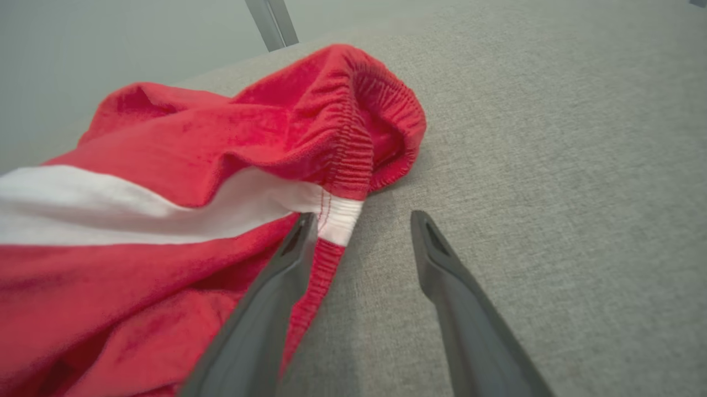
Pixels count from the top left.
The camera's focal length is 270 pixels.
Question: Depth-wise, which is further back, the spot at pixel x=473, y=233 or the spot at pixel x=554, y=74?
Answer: spot at pixel x=554, y=74

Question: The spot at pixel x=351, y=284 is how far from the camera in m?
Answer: 0.116

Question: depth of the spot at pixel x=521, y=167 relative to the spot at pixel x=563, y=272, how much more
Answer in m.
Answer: 0.030

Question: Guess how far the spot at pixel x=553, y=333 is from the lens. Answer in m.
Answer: 0.093

